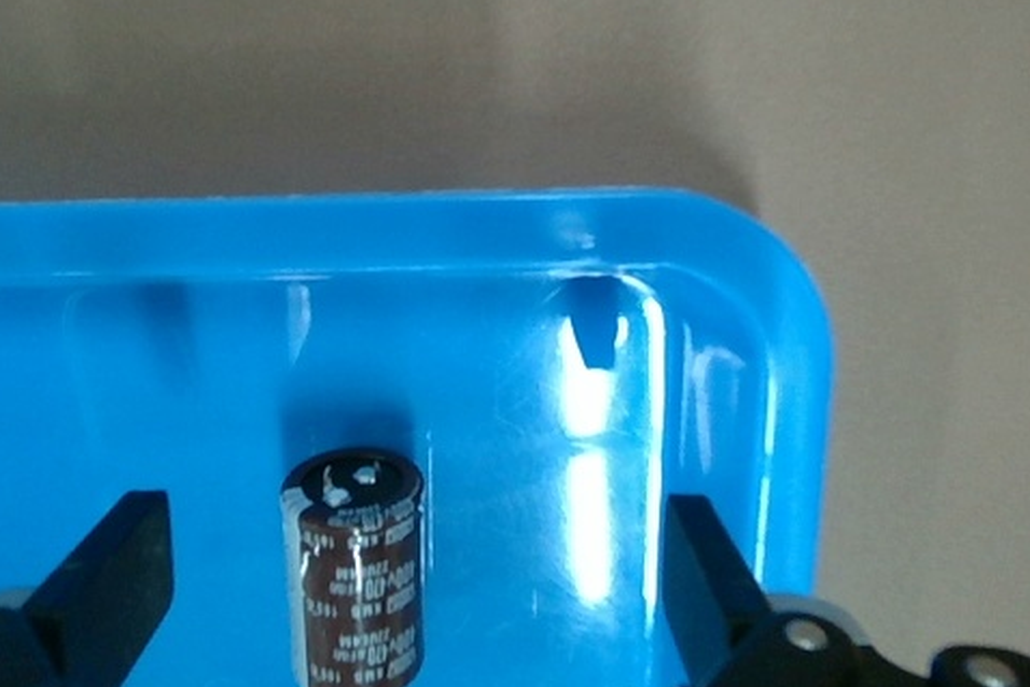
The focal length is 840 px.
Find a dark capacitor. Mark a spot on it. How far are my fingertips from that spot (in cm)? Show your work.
Where the fingertips would meet: at (417, 540), depth ~ 16.4 cm
Dark capacitor: at (358, 578), depth ~ 16.7 cm
Ahead = object depth - fingertip depth = 16.7 - 16.4 = 0.3 cm
Right of the fingertips ~ -1.2 cm
Down from the fingertips ~ 0.9 cm
Distance = sqrt(ahead**2 + right**2 + down**2) = sqrt(0.3**2 + (-1.2)**2 + 0.9**2) = 1.5 cm
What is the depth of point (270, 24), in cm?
17.2
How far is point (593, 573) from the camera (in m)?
0.20
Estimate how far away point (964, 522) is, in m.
0.20
